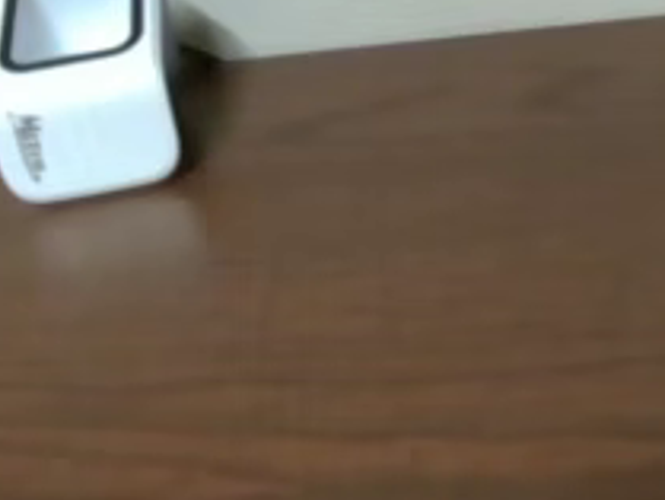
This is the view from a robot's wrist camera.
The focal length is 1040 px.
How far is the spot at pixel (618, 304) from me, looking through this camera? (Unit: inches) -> 14.5
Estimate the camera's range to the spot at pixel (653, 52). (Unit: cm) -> 52.8
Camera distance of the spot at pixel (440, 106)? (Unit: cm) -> 52.1
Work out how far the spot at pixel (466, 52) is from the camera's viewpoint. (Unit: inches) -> 22.4
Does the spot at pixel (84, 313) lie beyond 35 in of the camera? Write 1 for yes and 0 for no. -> 0
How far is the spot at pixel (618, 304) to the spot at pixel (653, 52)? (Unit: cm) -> 21.1
